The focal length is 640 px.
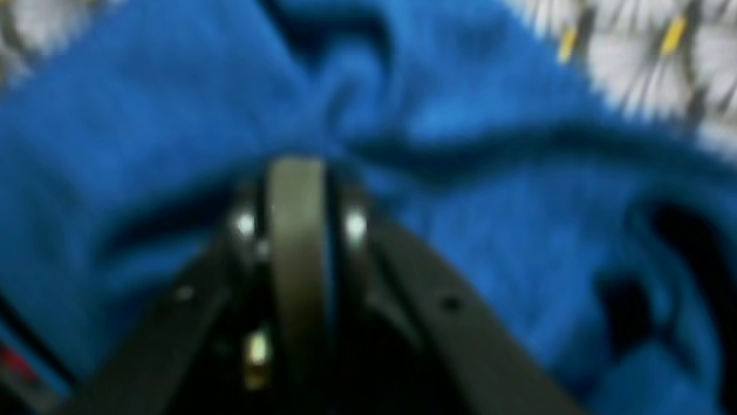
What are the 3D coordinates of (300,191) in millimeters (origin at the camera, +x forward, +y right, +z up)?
(99, -11, 2)

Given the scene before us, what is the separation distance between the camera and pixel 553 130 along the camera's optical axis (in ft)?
0.494

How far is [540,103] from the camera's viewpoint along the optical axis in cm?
15.3

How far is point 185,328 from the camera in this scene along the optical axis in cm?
7.8

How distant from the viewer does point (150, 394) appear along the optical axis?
0.066 meters

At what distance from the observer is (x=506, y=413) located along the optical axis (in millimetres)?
64

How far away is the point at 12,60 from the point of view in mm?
186

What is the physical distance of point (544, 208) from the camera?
0.150 m

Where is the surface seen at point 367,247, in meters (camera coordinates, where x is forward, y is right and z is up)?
(0.096, 0.000, -0.006)

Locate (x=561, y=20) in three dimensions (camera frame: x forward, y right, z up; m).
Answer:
(0.187, 0.053, 0.051)

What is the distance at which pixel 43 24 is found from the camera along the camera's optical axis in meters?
0.188

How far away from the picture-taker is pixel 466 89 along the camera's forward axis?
15.6 cm

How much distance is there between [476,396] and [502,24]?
0.118m
